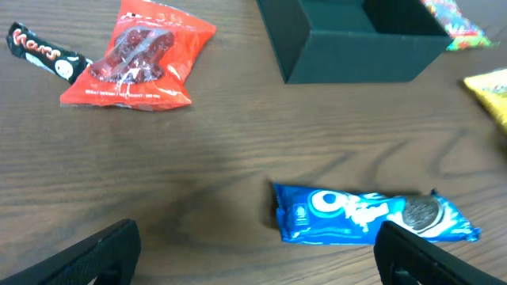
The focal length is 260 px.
<question>Which vertical direction in image space increases the gripper's clearance from the red-orange packet located at <135, 80>?</question>
<answer>Down.</answer>
<question>As seen in the frame, should the red-orange packet located at <135, 80> be carried up or down to reach the Oreo packet located at <325, 217>?</question>
<answer>Down.</answer>
<question>Given the Oreo packet located at <325, 217>, is the red-orange packet located at <135, 80> left or right of it in the image?</question>
<answer>Left.</answer>
